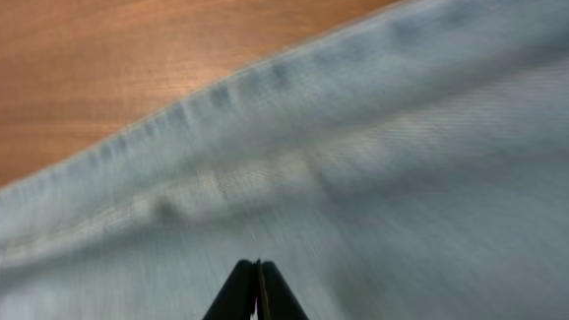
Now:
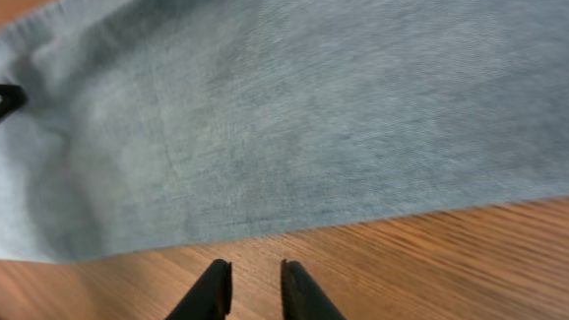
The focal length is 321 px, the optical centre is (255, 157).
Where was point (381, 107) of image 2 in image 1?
hidden
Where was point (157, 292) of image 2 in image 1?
out of view
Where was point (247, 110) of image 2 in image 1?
[157, 303]
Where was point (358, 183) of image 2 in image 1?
out of view
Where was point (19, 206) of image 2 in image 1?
out of view
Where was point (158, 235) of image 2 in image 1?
out of view
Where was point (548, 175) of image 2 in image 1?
out of view
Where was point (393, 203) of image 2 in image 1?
out of view
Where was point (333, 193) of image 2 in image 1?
out of view
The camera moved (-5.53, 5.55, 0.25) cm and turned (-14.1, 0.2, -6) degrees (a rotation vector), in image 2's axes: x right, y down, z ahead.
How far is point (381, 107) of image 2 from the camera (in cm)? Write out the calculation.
Same point in image 1: hidden, so can't triangulate
Estimated depth ~ 14.7 cm
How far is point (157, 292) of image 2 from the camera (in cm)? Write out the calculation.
Same point in image 1: out of view, so can't triangulate
Estimated depth ~ 25.3 cm
